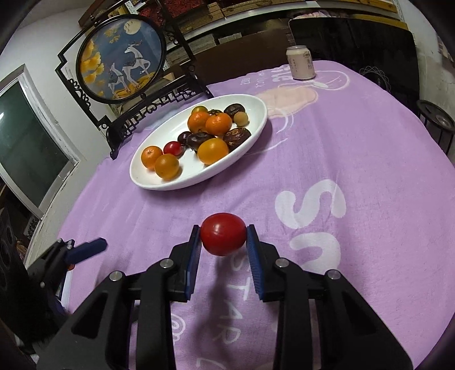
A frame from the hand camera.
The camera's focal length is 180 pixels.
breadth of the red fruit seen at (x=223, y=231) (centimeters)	3.1
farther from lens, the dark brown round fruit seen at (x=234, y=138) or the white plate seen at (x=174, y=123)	white plate
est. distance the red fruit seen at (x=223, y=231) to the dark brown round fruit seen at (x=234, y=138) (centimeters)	14.7
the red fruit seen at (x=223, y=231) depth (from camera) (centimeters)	10.9
